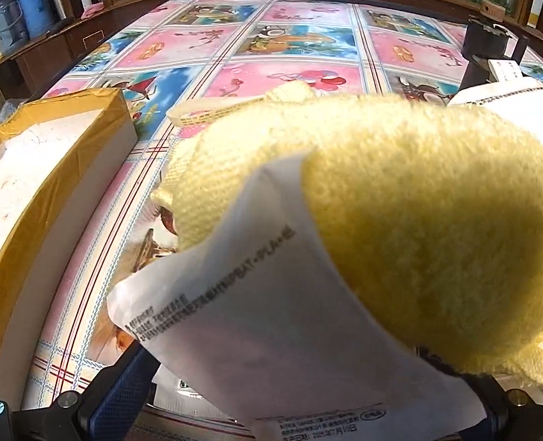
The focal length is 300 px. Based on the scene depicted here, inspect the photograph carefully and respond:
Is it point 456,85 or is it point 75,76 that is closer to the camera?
point 456,85

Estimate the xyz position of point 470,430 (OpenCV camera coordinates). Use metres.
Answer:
(0.055, 0.058, 0.056)

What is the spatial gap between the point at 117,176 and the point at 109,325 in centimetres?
9.7

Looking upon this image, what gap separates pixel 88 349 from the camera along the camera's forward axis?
10.7 cm

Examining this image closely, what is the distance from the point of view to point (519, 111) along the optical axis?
8.0cm

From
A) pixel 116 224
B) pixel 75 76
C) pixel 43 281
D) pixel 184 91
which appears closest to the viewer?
pixel 43 281

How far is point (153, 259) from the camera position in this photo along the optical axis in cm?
13.5

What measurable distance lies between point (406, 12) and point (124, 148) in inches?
21.10

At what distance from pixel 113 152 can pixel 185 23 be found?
0.324 meters

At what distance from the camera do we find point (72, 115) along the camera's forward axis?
0.177 metres

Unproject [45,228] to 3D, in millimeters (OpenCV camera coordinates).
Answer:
(-112, 1, 119)

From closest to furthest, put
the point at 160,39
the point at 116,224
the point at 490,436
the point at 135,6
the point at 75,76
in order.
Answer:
the point at 490,436, the point at 116,224, the point at 75,76, the point at 160,39, the point at 135,6

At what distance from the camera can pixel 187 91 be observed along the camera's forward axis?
23.2 cm

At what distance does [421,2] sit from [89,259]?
50.53 inches

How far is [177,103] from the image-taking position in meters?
0.220

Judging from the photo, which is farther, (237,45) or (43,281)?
(237,45)

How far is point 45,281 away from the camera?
0.121m

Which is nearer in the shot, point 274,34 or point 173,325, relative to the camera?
point 173,325

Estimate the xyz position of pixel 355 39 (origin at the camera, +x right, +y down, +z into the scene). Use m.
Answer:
(0.093, -0.214, 0.301)

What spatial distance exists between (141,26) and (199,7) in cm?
11.1

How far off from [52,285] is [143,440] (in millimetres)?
90

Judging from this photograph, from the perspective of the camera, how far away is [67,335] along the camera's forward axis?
112 mm

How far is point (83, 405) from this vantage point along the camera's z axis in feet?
0.198
